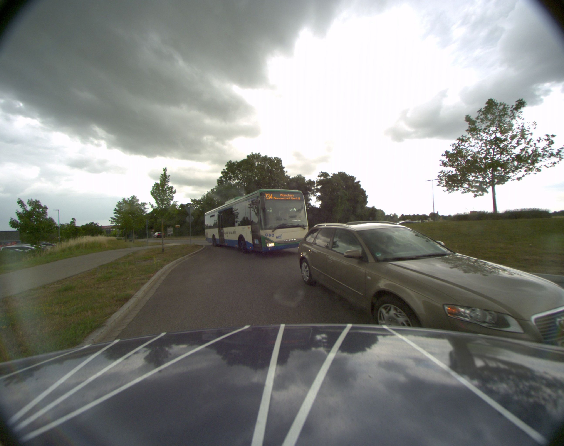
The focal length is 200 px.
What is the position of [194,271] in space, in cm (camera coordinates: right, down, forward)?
(-332, 175, 745)

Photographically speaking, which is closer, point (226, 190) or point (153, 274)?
point (153, 274)

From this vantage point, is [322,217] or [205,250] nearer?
[205,250]

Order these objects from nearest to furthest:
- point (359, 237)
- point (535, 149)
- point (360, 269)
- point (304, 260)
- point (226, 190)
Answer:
point (360, 269) → point (359, 237) → point (304, 260) → point (535, 149) → point (226, 190)

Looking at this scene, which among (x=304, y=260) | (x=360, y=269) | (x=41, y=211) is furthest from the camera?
(x=41, y=211)

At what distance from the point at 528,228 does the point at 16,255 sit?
32.3m

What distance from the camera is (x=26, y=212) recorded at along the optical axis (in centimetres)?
2019

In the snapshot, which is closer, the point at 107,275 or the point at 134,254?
the point at 107,275

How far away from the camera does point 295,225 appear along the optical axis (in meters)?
9.45

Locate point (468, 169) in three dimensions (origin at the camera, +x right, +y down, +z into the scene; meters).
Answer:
(12.13, -3.62, 12.98)

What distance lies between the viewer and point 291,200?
31.5 ft

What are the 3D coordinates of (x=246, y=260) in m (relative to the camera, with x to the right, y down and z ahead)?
(-1.72, 1.63, 9.22)

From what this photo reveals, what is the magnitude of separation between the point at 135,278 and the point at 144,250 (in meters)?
11.8

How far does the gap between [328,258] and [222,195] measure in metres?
38.4

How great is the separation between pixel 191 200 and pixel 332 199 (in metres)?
47.2

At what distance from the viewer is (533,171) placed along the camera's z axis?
11.3 meters

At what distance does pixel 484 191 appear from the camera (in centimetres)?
1192

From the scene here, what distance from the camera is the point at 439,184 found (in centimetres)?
1415

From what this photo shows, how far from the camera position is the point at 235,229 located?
1105 centimetres

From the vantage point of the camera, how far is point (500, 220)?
1131 centimetres

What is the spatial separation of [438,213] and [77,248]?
45.7 metres

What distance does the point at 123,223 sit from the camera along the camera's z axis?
80.4 ft

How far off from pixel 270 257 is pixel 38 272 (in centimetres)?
990
